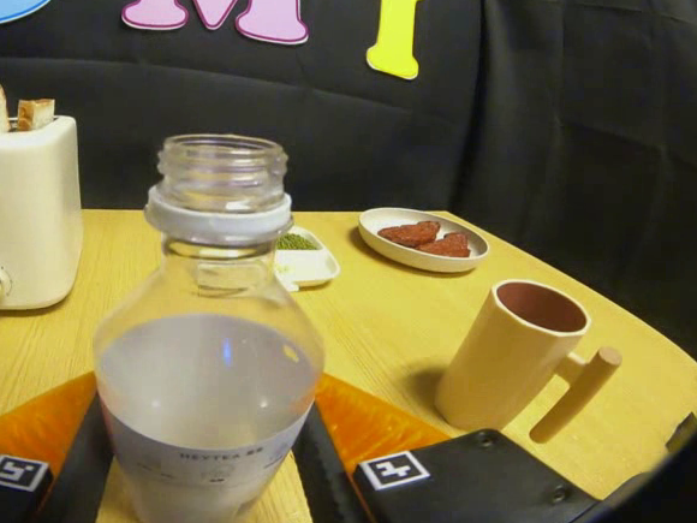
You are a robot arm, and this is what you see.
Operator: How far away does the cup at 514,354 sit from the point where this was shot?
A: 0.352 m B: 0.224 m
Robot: B
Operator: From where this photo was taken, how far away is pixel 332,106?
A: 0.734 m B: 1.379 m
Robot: A
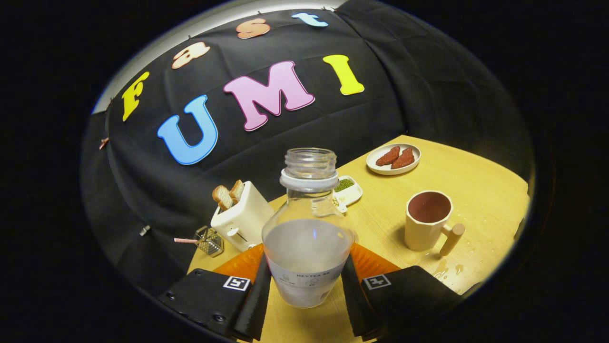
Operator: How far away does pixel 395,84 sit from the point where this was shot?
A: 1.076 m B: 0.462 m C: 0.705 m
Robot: C
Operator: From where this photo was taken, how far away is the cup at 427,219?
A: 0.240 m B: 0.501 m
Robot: A
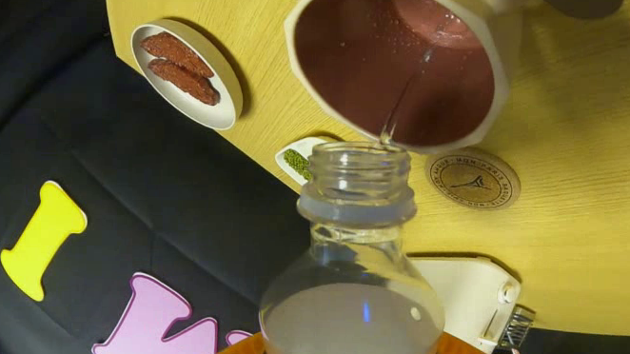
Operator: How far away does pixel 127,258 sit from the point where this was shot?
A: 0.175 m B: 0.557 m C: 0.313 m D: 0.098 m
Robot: B
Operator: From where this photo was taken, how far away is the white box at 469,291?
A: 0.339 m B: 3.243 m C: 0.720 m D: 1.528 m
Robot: A
